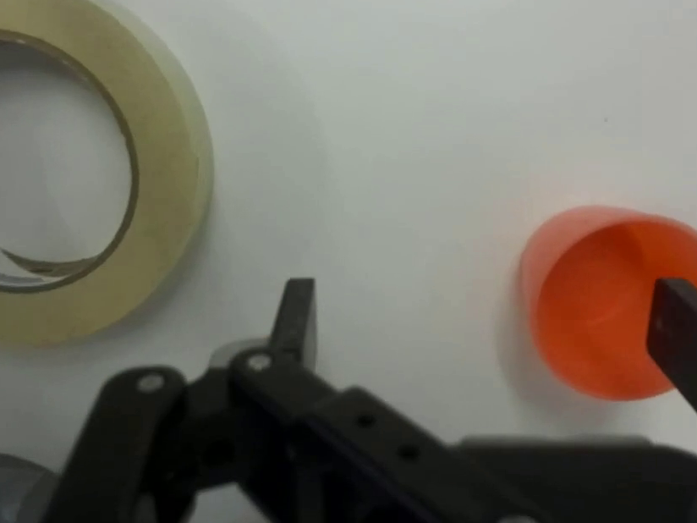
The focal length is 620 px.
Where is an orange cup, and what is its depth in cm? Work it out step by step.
Position in the image: (604, 249)
Edges: (602, 398), (663, 217)
Size in pixels = sqrt((663 - 602)^2 + (398 - 217)^2) = 191 px
Actual size ≈ 6.2 cm
Distance from the camera = focal length * actual size / size in pixels = 620 * 6.2 / 191 = 20.1 cm
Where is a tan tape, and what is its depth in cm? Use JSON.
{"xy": [36, 301], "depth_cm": 20.5}
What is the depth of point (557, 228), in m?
0.212
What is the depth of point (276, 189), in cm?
21.9
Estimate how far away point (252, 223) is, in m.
0.222
